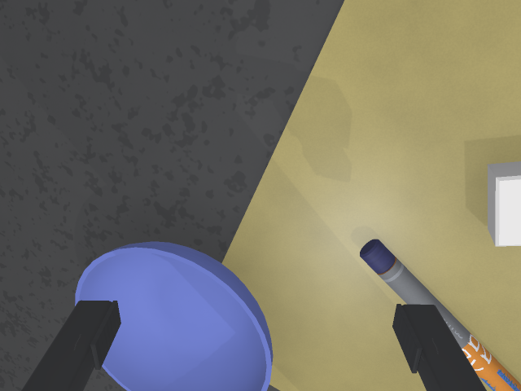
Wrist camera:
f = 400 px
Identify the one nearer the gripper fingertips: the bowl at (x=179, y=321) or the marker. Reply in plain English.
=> The marker — that one's closer.
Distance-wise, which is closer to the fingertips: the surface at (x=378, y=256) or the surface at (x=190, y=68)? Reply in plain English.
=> The surface at (x=378, y=256), it's closer.
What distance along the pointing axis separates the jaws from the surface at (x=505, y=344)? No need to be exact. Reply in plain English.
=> Roughly 4 cm ahead of the tips.
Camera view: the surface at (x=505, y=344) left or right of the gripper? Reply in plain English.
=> That's right.
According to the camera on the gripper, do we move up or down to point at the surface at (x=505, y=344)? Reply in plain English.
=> Should be down.
